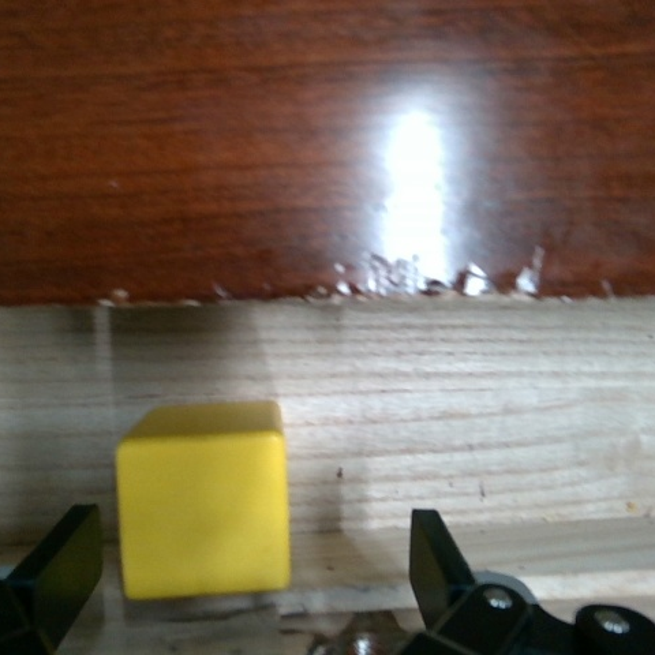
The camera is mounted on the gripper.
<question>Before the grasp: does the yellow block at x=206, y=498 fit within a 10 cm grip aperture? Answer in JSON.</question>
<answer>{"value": true}</answer>
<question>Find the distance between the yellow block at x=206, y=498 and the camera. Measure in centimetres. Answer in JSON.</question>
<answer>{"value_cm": 15.1}</answer>
